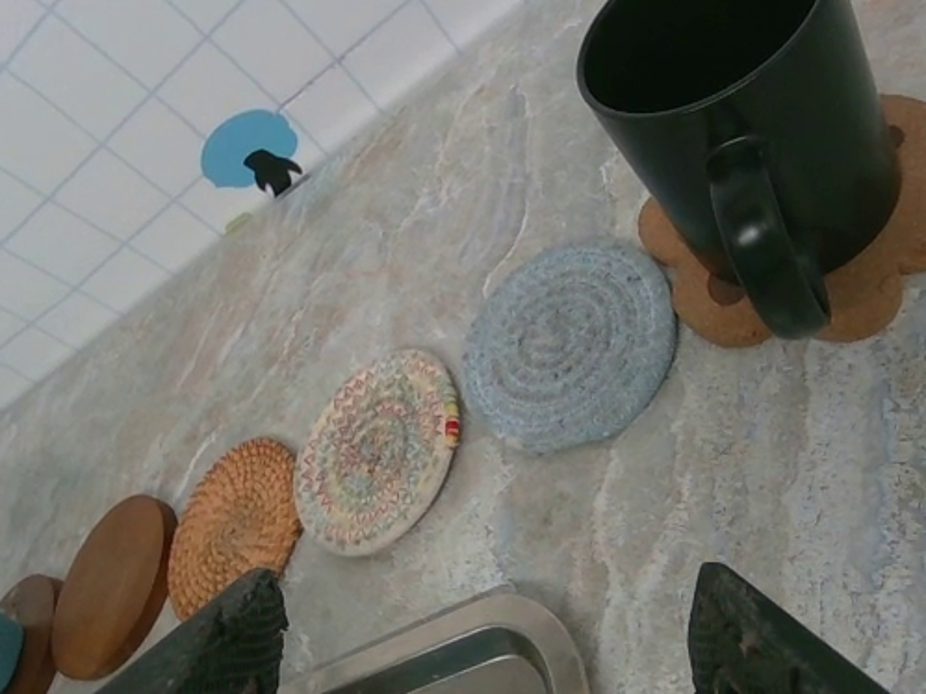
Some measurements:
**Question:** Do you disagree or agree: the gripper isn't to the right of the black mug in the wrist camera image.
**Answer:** Agree

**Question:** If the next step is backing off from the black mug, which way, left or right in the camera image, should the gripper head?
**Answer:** Left

